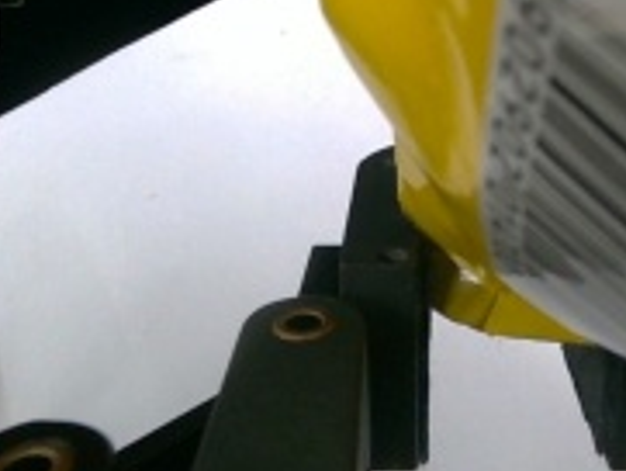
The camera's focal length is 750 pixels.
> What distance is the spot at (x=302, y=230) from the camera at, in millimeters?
277 millimeters
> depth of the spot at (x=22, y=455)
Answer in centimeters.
6.8 centimeters
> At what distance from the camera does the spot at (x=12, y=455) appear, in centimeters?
6.8 centimeters
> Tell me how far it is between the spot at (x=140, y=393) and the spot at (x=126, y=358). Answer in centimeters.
1.6 centimeters
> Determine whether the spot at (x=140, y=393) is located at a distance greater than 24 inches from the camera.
No
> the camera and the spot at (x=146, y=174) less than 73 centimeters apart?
Yes
